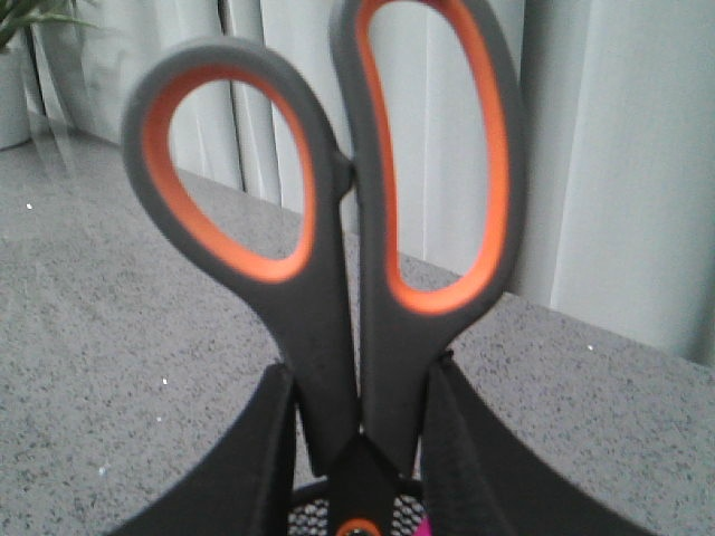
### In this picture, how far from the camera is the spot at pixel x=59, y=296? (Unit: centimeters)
Somewhere near 44.2 cm.

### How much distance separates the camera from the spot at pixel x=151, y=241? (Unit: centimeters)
Roughly 53.4 cm.

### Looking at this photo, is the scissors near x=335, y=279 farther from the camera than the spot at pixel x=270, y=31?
Nope

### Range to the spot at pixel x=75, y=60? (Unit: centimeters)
Its depth is about 84.0 cm.

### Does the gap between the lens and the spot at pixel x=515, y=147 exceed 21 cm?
Nope

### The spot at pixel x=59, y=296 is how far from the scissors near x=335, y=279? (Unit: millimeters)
Approximately 413 mm.

